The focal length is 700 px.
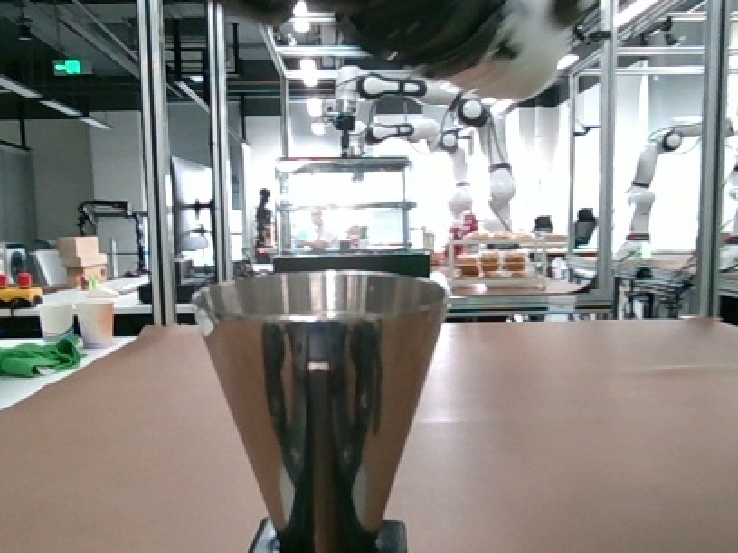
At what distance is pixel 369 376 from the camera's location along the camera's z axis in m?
0.118

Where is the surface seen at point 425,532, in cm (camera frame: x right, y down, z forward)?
(3.9, 17.6, 47.1)

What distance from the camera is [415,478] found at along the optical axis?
22.77 inches

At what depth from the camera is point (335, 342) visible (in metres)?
0.114

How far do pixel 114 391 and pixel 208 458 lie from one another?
341 mm

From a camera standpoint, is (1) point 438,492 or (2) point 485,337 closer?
(1) point 438,492

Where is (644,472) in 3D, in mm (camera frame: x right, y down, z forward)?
(232, 165, 576)

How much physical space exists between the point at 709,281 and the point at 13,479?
1374 mm

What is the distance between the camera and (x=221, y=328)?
0.398 ft

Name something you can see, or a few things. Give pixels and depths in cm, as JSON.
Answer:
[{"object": "metal cone cup", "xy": [319, 420], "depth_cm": 11.9}]

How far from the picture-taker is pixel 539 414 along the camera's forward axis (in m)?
0.767

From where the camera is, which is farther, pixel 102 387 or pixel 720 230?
pixel 720 230

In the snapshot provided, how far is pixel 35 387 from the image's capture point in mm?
995

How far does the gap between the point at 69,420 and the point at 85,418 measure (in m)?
0.017

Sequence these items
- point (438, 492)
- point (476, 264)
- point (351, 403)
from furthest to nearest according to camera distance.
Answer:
point (476, 264), point (438, 492), point (351, 403)

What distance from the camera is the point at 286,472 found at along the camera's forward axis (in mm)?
126

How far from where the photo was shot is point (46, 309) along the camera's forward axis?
4.448ft

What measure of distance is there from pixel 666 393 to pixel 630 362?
8.00 inches
